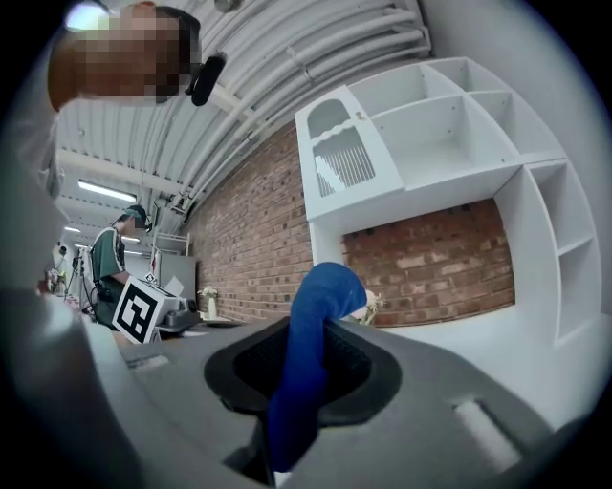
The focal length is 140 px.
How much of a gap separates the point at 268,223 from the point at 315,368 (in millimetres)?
1064

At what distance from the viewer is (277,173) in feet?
3.630

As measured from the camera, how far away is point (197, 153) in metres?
1.600

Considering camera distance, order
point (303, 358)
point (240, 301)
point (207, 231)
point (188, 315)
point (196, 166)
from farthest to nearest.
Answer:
point (207, 231), point (196, 166), point (240, 301), point (188, 315), point (303, 358)

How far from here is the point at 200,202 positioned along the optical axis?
2.309 m

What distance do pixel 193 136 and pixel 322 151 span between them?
2070 millimetres

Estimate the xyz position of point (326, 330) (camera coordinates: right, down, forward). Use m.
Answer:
(0.014, 0.061, 0.093)

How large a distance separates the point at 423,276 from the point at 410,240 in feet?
0.534

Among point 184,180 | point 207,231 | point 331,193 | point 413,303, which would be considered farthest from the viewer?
point 184,180

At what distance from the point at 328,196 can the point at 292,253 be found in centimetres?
53.5

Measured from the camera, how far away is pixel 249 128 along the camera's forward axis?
1.140 metres

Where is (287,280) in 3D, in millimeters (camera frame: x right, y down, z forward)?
(-122, 224, 893)

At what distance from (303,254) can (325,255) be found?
36.9cm

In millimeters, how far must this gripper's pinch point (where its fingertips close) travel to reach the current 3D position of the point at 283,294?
844

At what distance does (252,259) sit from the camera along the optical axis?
43.90 inches

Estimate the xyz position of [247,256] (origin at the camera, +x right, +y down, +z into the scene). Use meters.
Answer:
(-0.504, 0.098, 1.168)

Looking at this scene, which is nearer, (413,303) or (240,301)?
(413,303)

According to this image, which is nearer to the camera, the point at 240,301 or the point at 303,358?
the point at 303,358

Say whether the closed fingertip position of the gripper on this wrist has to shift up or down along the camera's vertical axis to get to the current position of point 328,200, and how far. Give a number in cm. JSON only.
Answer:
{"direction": "up", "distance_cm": 19.2}

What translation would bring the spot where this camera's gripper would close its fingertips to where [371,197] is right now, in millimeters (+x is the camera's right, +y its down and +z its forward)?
(181, -181, 250)

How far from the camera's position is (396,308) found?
0.534 m

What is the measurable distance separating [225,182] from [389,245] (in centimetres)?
205.5

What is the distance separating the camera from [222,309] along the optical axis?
1307 mm

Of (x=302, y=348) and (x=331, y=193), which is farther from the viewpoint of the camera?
(x=331, y=193)

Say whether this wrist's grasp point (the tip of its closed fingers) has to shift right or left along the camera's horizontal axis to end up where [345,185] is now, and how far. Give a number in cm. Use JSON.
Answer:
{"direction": "right", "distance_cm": 12.4}

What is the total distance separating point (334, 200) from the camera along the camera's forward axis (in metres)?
0.419

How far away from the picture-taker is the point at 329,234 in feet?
1.869
